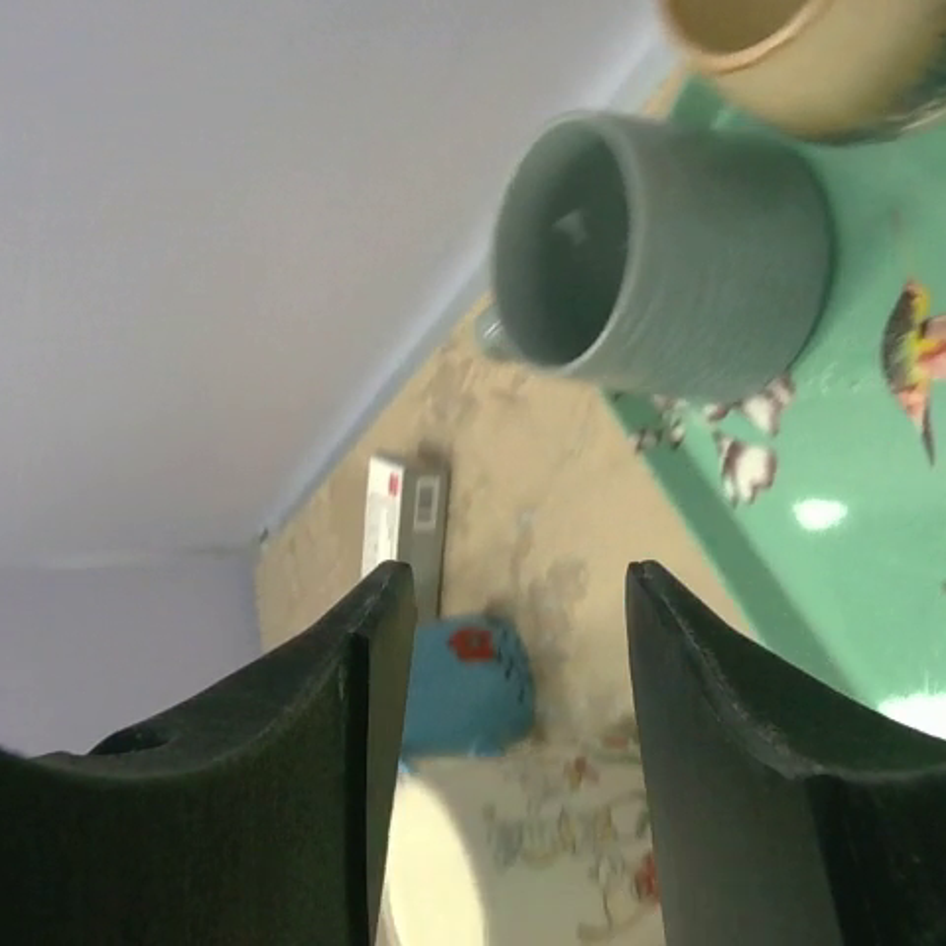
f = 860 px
Prompt: Suppose the image is mirrored so that its top and bottom trade places. Is the grey mug then on the left or right side?
Response: right

Prompt: To slide the grey mug toward the centre of the photo, which side of it should you push on, left or right?
Response: right

